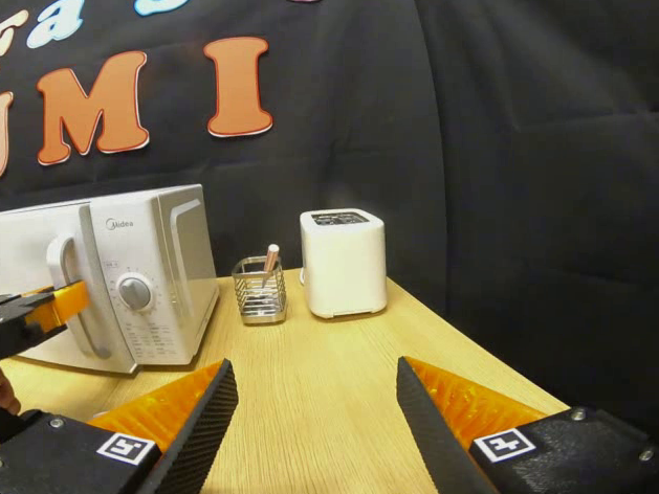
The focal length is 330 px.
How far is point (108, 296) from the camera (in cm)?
32.3
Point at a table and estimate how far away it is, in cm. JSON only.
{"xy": [311, 440], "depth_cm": 23.1}
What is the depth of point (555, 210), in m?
0.550
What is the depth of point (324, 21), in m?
0.743
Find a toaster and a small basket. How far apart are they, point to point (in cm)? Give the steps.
Toaster: pixel (343, 263), depth ~ 45.7 cm
Small basket: pixel (259, 305), depth ~ 49.0 cm
Difference in the image plane ~ 14.7 cm
Depth difference = 49.0 - 45.7 = 3.3 cm
Distance = sqrt(difference in the image plane**2 + depth difference**2) = sqrt(14.7**2 + 3.3**2) = 15.1 cm
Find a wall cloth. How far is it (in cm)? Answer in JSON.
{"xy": [584, 146], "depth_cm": 47.5}
